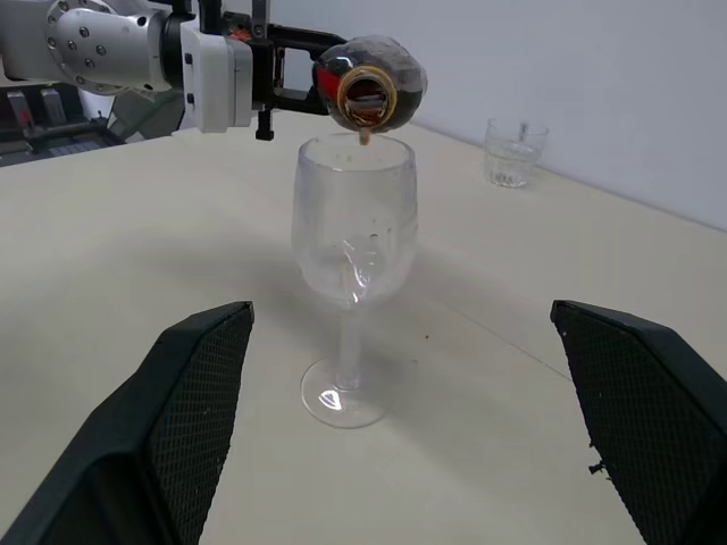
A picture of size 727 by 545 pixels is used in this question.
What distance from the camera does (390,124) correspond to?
0.809ft

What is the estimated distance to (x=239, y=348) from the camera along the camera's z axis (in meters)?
0.093

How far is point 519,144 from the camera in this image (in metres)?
0.616

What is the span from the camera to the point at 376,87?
0.234m

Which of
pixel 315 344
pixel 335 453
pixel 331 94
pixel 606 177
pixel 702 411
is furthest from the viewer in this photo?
pixel 606 177

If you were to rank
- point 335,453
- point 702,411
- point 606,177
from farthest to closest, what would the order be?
point 606,177, point 335,453, point 702,411

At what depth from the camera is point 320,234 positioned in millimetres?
231

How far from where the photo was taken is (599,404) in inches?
3.31

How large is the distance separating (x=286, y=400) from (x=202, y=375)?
26.0cm

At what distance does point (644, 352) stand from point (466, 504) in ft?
0.765

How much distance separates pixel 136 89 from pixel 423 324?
11.13 inches

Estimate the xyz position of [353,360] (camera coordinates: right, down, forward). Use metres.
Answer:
(-0.002, 0.064, 0.323)

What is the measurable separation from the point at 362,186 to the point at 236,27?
137 millimetres

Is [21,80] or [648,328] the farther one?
[21,80]

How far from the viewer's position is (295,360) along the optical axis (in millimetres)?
352

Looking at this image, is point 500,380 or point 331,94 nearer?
point 331,94

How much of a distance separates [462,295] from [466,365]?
90 mm

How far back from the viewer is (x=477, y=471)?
28.5 cm

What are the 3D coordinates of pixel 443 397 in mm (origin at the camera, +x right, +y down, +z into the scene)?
(64, 94, 331)

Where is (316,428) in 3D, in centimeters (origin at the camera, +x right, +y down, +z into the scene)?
(-2.7, 10.7, 30.3)

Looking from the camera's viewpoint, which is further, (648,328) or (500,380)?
(500,380)

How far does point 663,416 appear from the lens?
6.7 centimetres

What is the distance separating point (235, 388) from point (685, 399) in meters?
0.076
